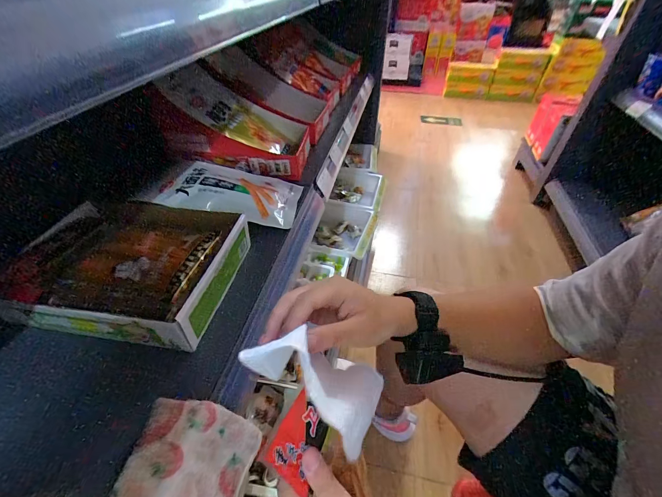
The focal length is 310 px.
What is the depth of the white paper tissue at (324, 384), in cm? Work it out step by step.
Edges: (243, 349), (360, 455)
Physical size ≈ 12.0 cm
Size in the image = sqrt((360 - 243)^2 + (455 - 349)^2) = 158 px
Distance = focal length * physical size / size in the image = 310 * 12.0 / 158 = 23.5 cm
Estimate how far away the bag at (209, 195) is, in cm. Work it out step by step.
Edges: (140, 191), (294, 221)
Physical size ≈ 27.6 cm
Size in the image = sqrt((294 - 140)^2 + (221 - 191)^2) = 157 px
Distance = focal length * physical size / size in the image = 310 * 27.6 / 157 = 54.5 cm
